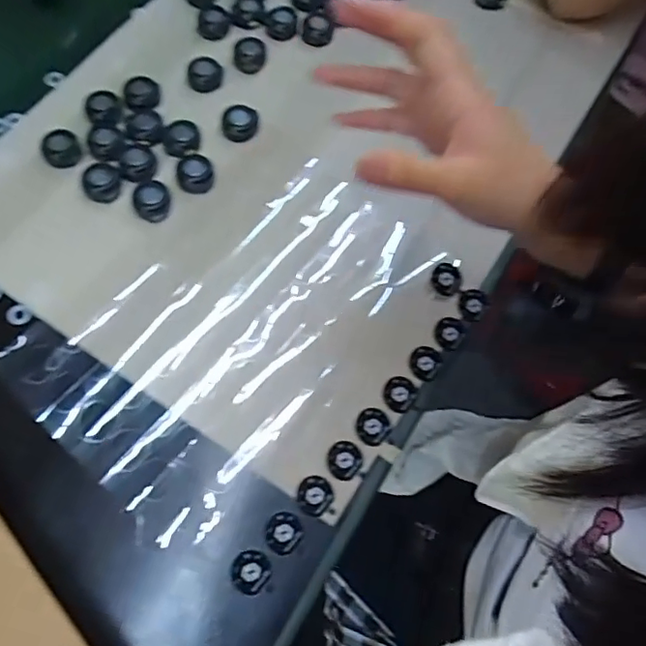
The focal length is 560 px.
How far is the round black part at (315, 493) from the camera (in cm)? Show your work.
Edge pixels: (315, 475), (315, 516)
True span ≈ 2.6 cm
Apparent span = 516 − 475 = 41 px
Distance from the camera = focal length × true span ÷ apparent span = 560 × 2.6 ÷ 41 = 35.5 cm
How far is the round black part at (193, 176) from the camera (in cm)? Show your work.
Edge pixels: (194, 153), (194, 194)
True span ≈ 3.0 cm
Apparent span = 194 − 153 = 41 px
Distance from the camera = focal length × true span ÷ apparent span = 560 × 3.0 ÷ 41 = 41.0 cm
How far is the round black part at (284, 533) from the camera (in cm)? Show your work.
Edge pixels: (284, 511), (284, 555)
True span ≈ 2.7 cm
Apparent span = 555 − 511 = 44 px
Distance from the camera = focal length × true span ÷ apparent span = 560 × 2.7 ÷ 44 = 34.4 cm
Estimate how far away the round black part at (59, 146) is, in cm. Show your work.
Edge pixels: (40, 150), (82, 150)
True span ≈ 3.1 cm
Apparent span = 82 − 40 = 42 px
Distance from the camera = focal length × true span ÷ apparent span = 560 × 3.1 ÷ 42 = 41.3 cm
